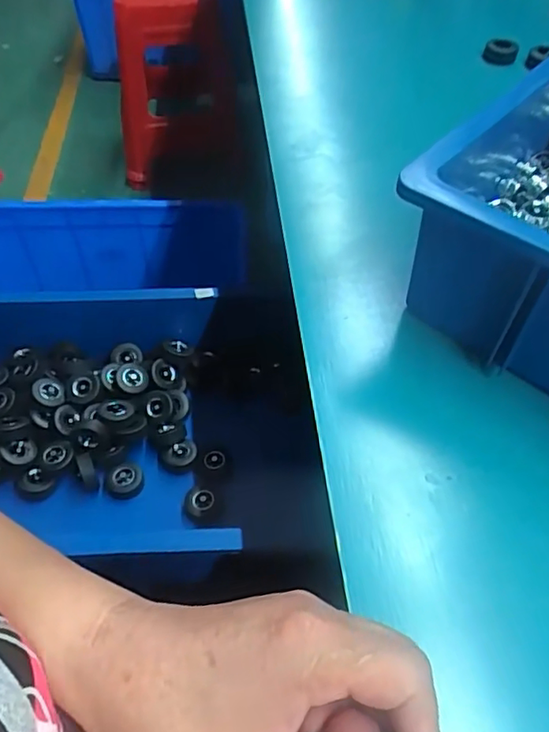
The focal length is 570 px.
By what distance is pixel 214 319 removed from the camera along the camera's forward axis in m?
0.650

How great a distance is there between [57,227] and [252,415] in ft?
2.269

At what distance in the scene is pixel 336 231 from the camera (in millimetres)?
484

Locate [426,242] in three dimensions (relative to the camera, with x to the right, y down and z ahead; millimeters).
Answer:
(98, -80, 367)

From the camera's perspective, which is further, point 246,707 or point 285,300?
point 285,300

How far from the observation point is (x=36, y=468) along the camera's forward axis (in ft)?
1.886

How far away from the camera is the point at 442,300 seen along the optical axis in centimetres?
39.3

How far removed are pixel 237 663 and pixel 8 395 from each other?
0.493 meters

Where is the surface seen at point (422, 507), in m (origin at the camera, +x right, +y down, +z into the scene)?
(0.084, 0.081, 0.323)

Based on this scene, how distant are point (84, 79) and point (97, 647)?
256.5cm

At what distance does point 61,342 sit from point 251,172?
3.846ft

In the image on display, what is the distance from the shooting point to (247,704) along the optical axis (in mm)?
186

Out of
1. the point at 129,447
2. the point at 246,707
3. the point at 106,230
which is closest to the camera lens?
the point at 246,707

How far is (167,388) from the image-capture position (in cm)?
63.5

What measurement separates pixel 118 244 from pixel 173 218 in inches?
5.29

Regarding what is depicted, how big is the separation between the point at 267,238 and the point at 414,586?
1.057 meters

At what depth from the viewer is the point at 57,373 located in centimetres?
63.0

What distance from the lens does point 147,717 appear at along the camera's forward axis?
0.185m

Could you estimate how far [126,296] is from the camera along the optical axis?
625mm

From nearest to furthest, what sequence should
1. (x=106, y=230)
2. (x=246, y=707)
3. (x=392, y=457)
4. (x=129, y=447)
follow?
(x=246, y=707)
(x=392, y=457)
(x=129, y=447)
(x=106, y=230)

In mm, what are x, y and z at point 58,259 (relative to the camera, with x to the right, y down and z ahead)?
(-470, -231, 1236)

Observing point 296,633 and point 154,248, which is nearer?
point 296,633

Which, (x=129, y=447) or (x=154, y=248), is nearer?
(x=129, y=447)
